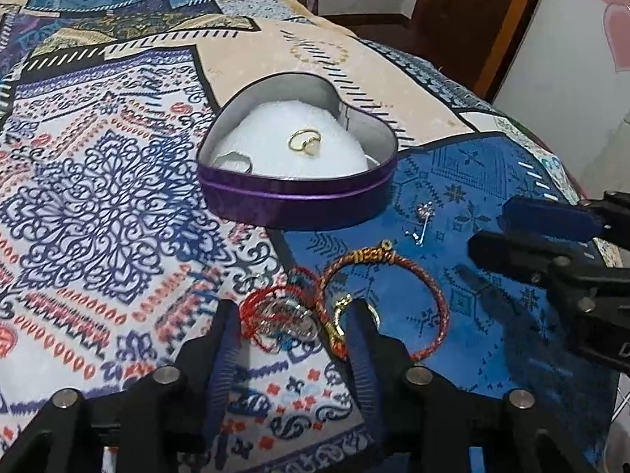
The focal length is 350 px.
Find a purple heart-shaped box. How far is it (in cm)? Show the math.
Location: (244, 198)
Opposite edges: (205, 136), (394, 169)
Apparent span = √((394 - 205)² + (169 - 136)²) = 192 px
Real span ≈ 9.6 cm
Distance from the camera = focal length × real span / apparent span = 350 × 9.6 / 192 = 17.5 cm
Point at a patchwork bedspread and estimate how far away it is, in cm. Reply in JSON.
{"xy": [55, 252], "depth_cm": 14.2}
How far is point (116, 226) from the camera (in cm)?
16.1
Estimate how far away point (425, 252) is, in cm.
16.8
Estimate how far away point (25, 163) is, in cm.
16.9
